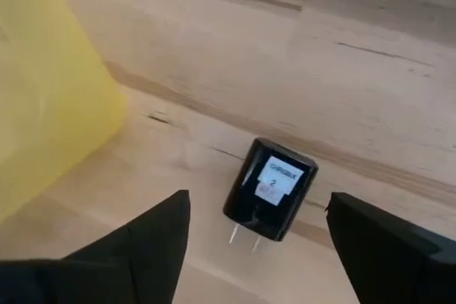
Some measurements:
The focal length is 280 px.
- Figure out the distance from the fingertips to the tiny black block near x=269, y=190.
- Something like 0.017 meters.
